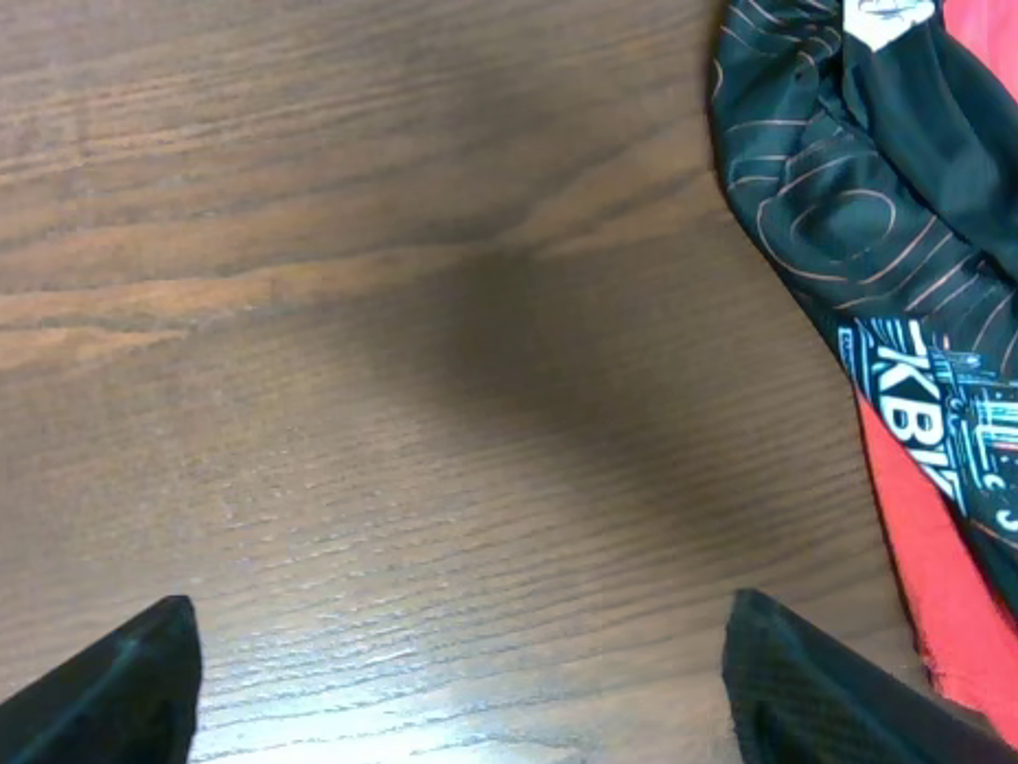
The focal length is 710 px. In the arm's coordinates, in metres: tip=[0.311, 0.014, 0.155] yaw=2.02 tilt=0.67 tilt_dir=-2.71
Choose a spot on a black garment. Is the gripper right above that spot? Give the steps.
Black garment: pixel (970, 285)
Where the gripper would land: (449, 597)
Gap right in the picture ≈ 0.181 m
Gap up in the picture ≈ 0.108 m
Picture right, in the arm's axes = (cos(yaw), sin(yaw)) = (cos(2.02), sin(2.02)) = (-0.434, 0.901)
Picture up, in the arm's axes = (-sin(yaw), cos(yaw)) = (-0.901, -0.434)
Move = gap right × picture right + gap up × picture up = 0.181 × (-0.434, 0.901) + 0.108 × (-0.901, -0.434) = (-0.176, 0.116) m
Target = tip + move = (0.311, 0.014) + (-0.176, 0.116) = (0.135, 0.130) m
Distance to move = √((-0.176)² + 0.116²) = 0.211 m
Lined up (within 0.02 m)? 0.211 ≥ 0.02, so no
